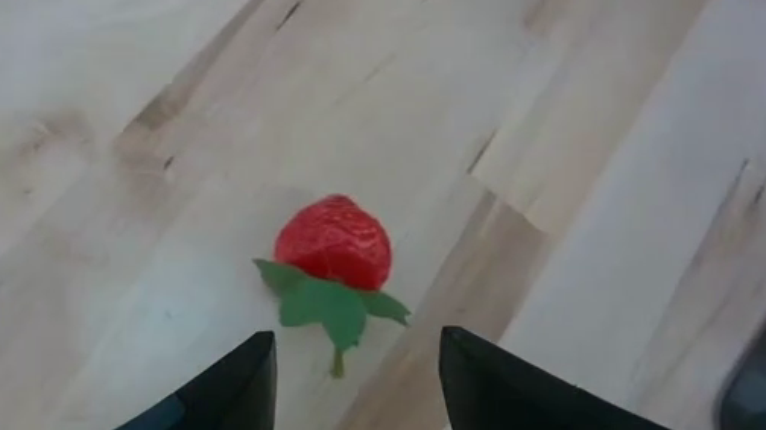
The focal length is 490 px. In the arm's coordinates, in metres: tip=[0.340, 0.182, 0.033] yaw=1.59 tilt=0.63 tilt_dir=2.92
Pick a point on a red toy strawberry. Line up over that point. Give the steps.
Red toy strawberry: pixel (336, 243)
Spot straight below the gripper: (322, 362)
Error right in the image: about -0.001 m
Error up in the image: about 0.027 m
Image right, in the arm's axes = (cos(yaw), sin(yaw)) = (cos(1.59), sin(1.59)) = (-0.019, 1.000)
Image up, in the arm's axes = (-sin(yaw), cos(yaw)) = (-1.000, -0.019)
Move = error right * image right + error up * image up = -0.001 * (-0.019, 1.000) + 0.027 * (-1.000, -0.019) = (-0.027, -0.002) m
Target = tip + move = (0.340, 0.182) + (-0.027, -0.002) = (0.313, 0.180) m
Distance to move = sqrt((-0.027)^2 + (-0.002)^2) = 0.027 m
Lined up already (within 0.02 m)? 0.027 >= 0.02, so no
